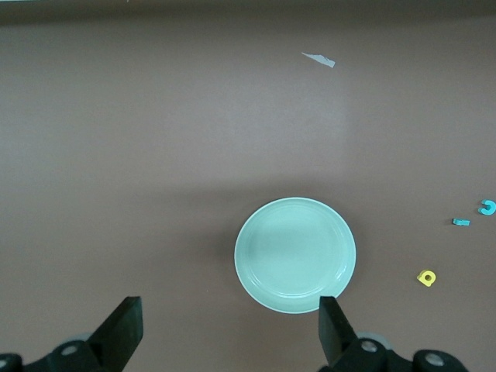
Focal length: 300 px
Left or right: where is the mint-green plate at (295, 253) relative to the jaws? Right.
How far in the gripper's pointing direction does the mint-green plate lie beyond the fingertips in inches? 13.4 inches.
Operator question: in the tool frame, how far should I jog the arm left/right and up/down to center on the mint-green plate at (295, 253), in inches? Right 3.4 inches, then down 3.0 inches.
